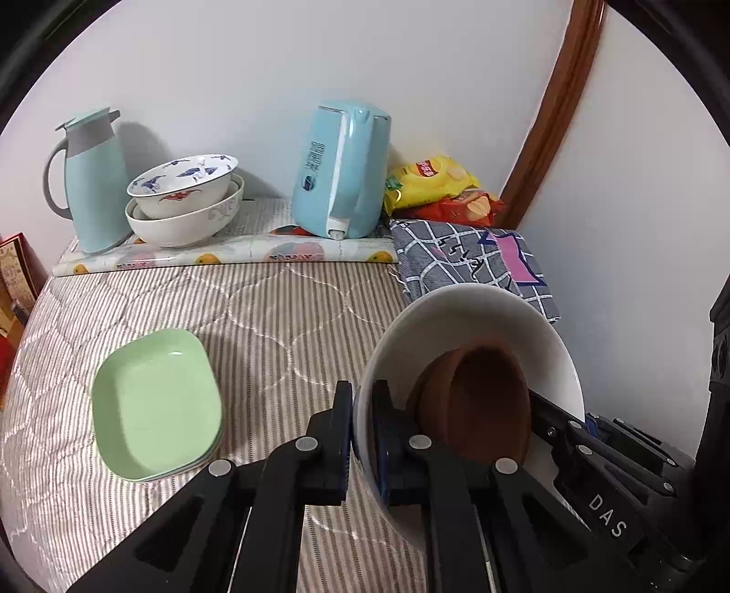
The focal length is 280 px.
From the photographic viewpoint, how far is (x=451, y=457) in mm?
70

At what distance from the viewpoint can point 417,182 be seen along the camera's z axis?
43.3cm

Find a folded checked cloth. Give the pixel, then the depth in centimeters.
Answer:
[470, 260], 38.8 centimeters

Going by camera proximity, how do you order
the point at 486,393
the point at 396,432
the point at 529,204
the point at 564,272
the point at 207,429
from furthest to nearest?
the point at 529,204, the point at 564,272, the point at 207,429, the point at 486,393, the point at 396,432

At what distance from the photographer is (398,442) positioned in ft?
0.262

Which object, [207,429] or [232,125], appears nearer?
[207,429]

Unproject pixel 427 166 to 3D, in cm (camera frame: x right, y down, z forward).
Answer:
(11.8, -27.1, 44.5)

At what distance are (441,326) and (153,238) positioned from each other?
0.368 meters

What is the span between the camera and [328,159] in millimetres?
324

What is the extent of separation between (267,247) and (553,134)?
1.910 ft

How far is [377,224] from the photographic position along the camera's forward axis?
43.9 centimetres

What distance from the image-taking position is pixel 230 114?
33.4 cm

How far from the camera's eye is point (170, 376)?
0.228 meters

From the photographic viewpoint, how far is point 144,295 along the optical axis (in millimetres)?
288

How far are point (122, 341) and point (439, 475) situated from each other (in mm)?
355

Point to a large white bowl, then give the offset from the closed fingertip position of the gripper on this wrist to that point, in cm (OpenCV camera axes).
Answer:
(474,319), offset (5.9, -3.3, 0.8)

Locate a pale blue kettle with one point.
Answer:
(340, 168)

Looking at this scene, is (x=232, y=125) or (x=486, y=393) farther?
(x=232, y=125)

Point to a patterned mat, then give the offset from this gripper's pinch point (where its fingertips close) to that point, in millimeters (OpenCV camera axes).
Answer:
[227,251], offset (-177, -121, 205)

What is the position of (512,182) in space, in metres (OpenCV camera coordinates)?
(0.350, -0.312, 0.532)

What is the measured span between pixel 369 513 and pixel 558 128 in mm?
682

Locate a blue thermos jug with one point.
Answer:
(89,178)
